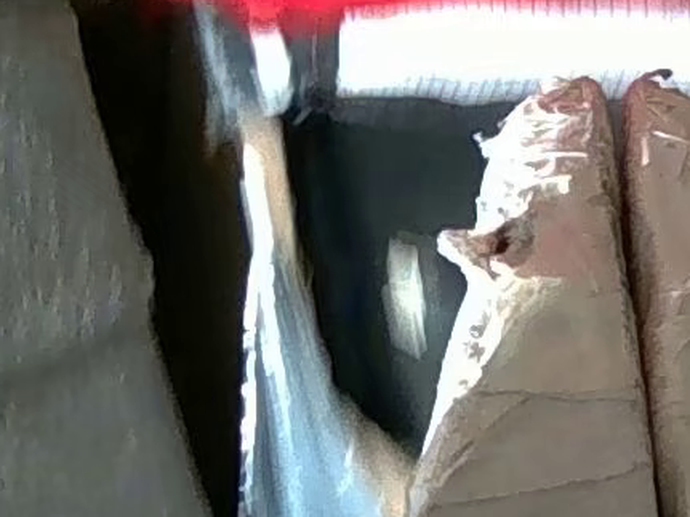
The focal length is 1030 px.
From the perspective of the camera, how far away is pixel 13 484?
0.760 meters

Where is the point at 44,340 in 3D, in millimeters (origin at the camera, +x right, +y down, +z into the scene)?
(-195, 53, 738)

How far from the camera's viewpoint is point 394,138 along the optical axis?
379mm

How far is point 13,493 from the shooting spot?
0.760 metres

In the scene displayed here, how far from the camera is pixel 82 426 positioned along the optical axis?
2.573 feet

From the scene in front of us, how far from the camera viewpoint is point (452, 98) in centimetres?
33.7

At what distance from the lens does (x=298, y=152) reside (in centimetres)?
42.7

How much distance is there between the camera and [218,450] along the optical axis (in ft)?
2.769

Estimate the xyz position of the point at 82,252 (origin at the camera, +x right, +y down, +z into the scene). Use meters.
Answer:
(-0.175, -0.005, 0.747)

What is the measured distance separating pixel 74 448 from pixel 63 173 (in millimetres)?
196

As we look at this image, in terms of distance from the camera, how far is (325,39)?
0.369 m

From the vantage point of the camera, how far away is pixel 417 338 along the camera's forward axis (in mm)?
415

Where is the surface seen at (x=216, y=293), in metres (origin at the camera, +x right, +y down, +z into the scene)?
(-0.095, 0.027, 0.834)
